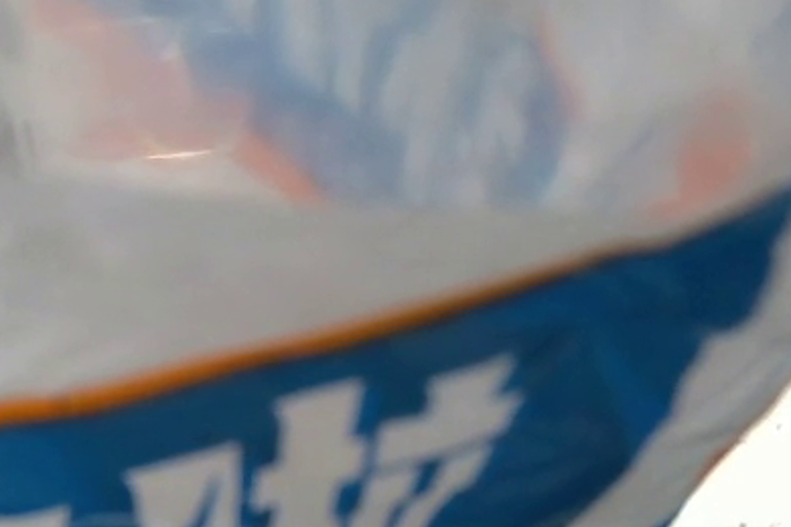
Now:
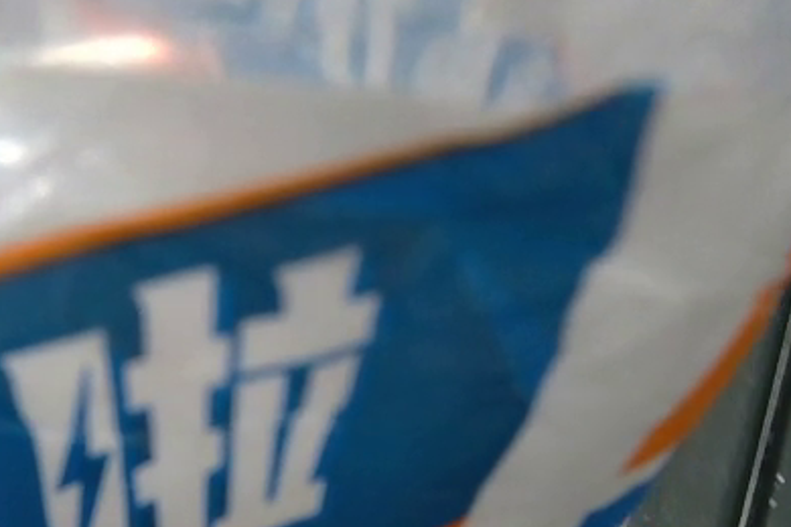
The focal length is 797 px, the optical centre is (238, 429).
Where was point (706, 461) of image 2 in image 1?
out of view
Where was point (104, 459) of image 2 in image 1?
moved
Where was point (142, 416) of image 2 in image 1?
moved
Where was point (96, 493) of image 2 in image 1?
moved
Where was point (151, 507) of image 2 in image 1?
moved
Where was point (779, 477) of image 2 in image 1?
out of view
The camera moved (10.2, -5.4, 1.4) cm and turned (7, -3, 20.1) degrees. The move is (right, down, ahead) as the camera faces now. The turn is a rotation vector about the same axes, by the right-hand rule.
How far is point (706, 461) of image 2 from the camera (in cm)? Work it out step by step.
Same point in image 1: out of view, so can't triangulate
Depth by eye ~ 25.8 cm
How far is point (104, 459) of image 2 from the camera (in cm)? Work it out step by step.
Same point in image 1: it moved, so can't triangulate
Depth by eye ~ 4.9 cm
